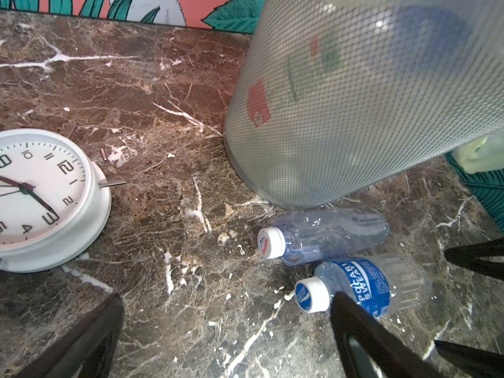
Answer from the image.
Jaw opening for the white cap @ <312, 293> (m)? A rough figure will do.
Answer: 0.03
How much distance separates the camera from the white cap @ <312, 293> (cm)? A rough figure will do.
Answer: 22
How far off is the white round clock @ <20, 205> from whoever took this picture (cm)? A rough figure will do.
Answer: 17
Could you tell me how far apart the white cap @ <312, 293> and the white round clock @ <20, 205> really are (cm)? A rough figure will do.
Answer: 27
